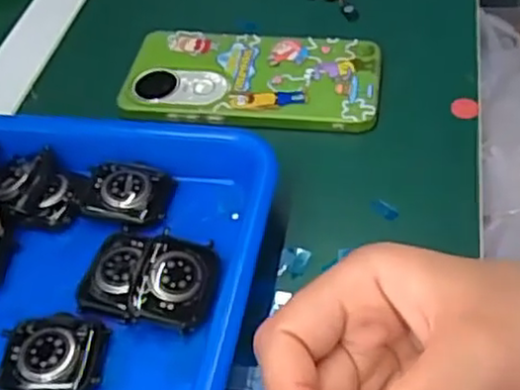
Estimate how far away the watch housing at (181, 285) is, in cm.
31.5
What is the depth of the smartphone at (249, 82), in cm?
42.8
